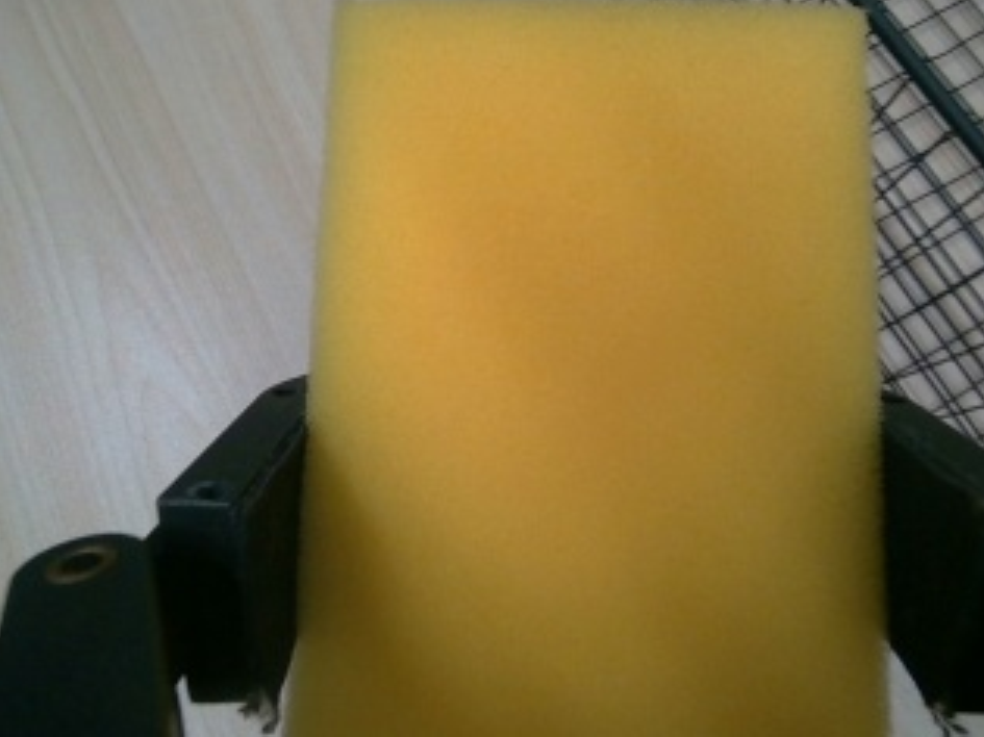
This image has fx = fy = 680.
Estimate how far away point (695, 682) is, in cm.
7.4
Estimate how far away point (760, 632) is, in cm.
7.4
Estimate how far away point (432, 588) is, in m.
0.075
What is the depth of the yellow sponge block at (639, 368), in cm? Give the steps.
True size ≈ 6.4 cm
Endpoints: (313, 368), (876, 368)
Size in the image = 876 - 313 = 563 px
Depth = focal length × true size / size in the image = 680 × 6.4 / 563 = 7.7 cm
